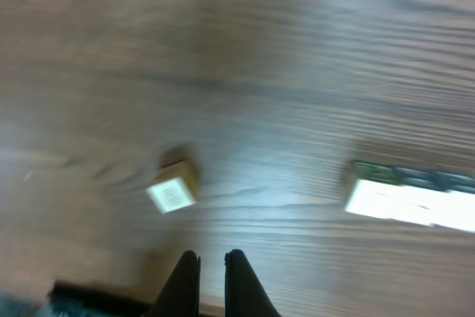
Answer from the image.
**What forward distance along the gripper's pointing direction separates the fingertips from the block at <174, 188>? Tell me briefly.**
Close to 0.137 m.

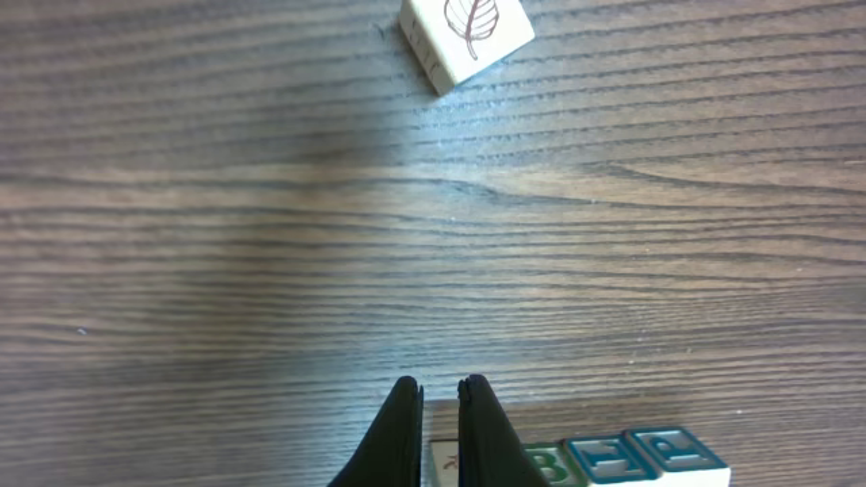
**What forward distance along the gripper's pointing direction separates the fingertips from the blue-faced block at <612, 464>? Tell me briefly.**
Close to 0.053 m.

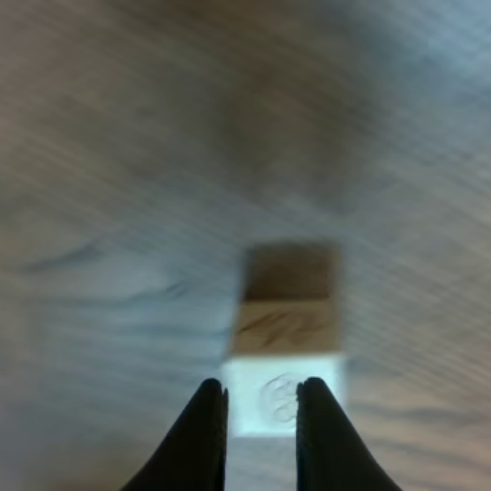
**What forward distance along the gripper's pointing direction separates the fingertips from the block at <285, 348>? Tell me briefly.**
Close to 0.027 m.

